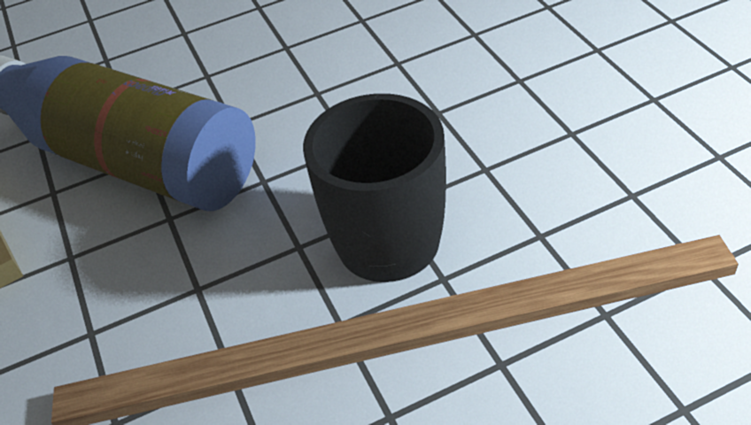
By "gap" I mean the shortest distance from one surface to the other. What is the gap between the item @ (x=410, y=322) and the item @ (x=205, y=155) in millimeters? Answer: 75 mm
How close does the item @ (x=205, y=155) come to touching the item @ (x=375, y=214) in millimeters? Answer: 55 mm
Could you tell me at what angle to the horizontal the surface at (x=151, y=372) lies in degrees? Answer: 0°
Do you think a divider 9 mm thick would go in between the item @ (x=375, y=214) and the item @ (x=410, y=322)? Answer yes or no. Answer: yes
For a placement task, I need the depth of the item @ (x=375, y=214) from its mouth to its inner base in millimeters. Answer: 58 mm
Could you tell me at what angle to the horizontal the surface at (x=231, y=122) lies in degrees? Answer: 90°
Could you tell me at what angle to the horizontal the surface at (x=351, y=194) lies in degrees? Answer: 89°
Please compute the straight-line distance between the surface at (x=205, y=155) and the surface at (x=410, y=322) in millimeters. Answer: 123 mm
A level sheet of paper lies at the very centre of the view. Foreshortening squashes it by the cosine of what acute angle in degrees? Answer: 43°
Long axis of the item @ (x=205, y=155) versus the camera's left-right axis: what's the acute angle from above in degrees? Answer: 29°
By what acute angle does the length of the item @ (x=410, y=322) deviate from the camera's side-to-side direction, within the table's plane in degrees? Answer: 11°
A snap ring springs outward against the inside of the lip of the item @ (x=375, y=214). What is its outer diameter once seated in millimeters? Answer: 49 mm
